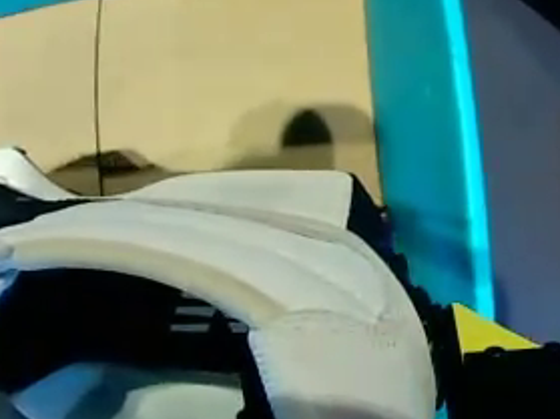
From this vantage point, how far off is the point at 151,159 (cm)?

29.9 cm

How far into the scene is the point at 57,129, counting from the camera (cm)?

29.4 cm

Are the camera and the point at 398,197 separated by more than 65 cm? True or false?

False

